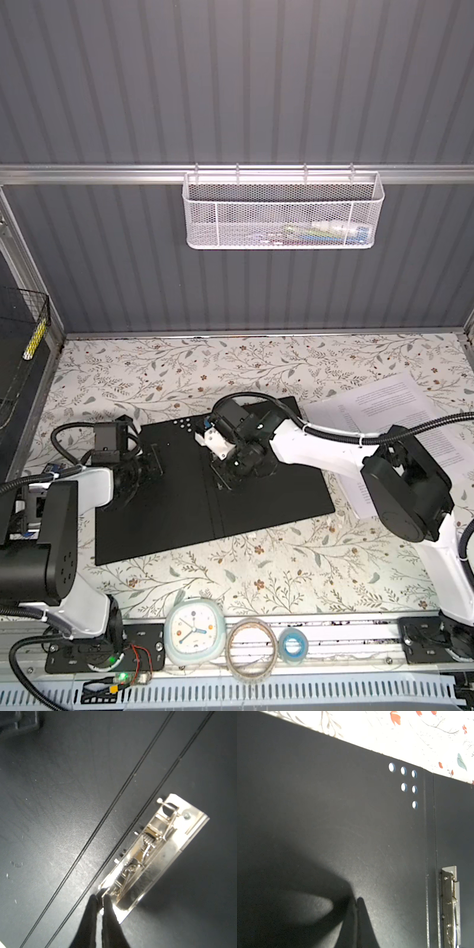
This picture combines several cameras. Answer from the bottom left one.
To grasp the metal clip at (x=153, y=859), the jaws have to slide right.
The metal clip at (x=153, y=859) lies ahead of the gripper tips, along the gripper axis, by 13 mm.
